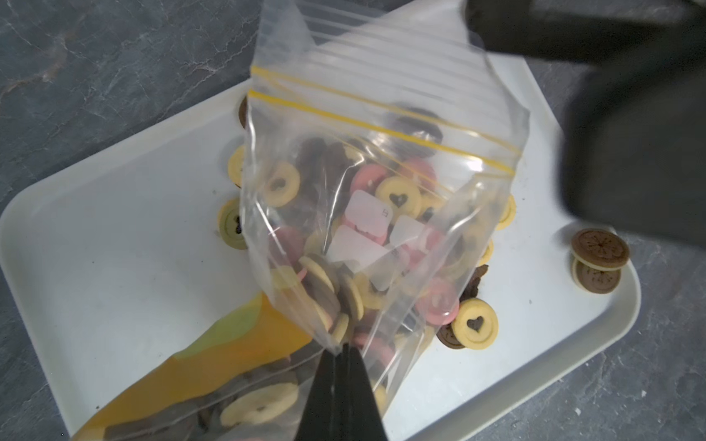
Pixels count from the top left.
* **pixel (236, 271) depth estimate:** 19 cm
* **pixel (654, 410) depth estimate:** 23 cm
* **pixel (536, 106) depth estimate:** 22 cm
* **pixel (551, 391) depth estimate:** 22 cm
